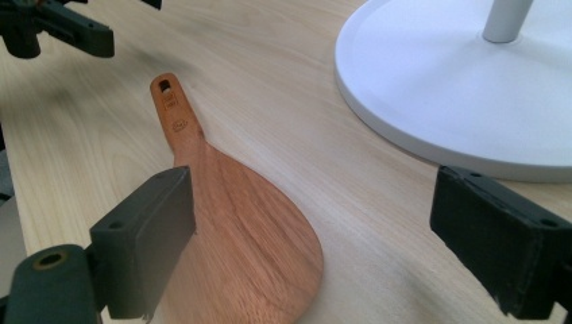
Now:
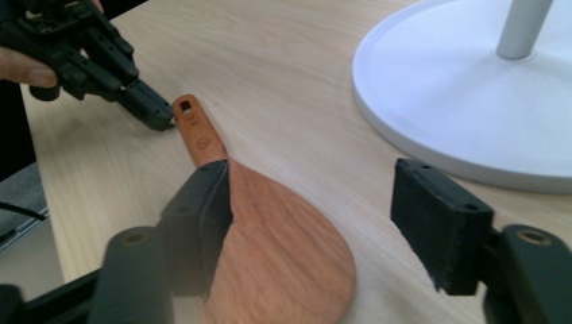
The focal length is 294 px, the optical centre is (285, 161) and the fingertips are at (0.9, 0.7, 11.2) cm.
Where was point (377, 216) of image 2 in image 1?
[353, 204]
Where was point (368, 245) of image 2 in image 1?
[342, 234]
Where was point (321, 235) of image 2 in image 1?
[292, 226]
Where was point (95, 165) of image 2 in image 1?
[66, 147]
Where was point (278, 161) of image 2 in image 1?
[255, 146]
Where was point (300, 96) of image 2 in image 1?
[281, 78]
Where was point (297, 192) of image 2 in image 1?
[272, 179]
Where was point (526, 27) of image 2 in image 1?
[513, 10]
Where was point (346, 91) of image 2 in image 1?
[328, 73]
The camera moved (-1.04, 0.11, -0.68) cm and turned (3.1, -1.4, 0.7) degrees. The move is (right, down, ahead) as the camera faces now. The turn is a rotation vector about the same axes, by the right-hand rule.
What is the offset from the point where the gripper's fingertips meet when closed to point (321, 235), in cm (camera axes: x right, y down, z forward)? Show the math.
Match in image 1: (292, 226)
Lens distortion: small
Corrected for the turn = (292, 226) rotated by (-3.1, 1.4, -0.7) degrees = (300, 243)
Parallax in x = 300 - 321 = -21 px
Pixels from centre = 300 - 285 = 15 px
Depth = (focal length * move right - pixels from centre * move ahead) / parallax = (294 * (-1.04) - 15 * (-0.68)) / (-21) = (-305.76 - (-10.2)) / (-21) = -295.56 / (-21) = 14.1 cm
Right of the camera = (x - centre x) * depth / focal length = (321 - 285) * 14.1 / 294 = 1.7 cm
Down from the camera = (y - centre y) * depth / focal length = (235 - 161) * 14.1 / 294 = 3.5 cm
From the fingertips = (right, down, depth) - fingertips = (1.7, 3.5, 14.1) - (0.9, 0.7, 11.2) = (0.8, 2.8, 2.9) cm
Between the fingers? no
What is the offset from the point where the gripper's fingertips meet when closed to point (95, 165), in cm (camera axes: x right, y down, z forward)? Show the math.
Match in image 1: (66, 147)
Lens distortion: small
Corrected for the turn = (66, 147) rotated by (-3.1, 1.4, -0.7) degrees = (77, 166)
Parallax in x = 77 - 95 = -18 px
Pixels from centre = 77 - 285 = -208 px
Depth = (focal length * move right - pixels from centre * move ahead) / parallax = (294 * (-1.04) - (-208) * (-0.68)) / (-18) = (-305.76 - 141.44) / (-18) = -447.2 / (-18) = 24.8 cm
Right of the camera: about -16.2 cm
Down from the camera: about 0.3 cm
From the fingertips = (right, down, depth) - fingertips = (-16.2, 0.3, 24.8) - (0.9, 0.7, 11.2) = (-17.1, -0.4, 13.6) cm
Between the fingers? no
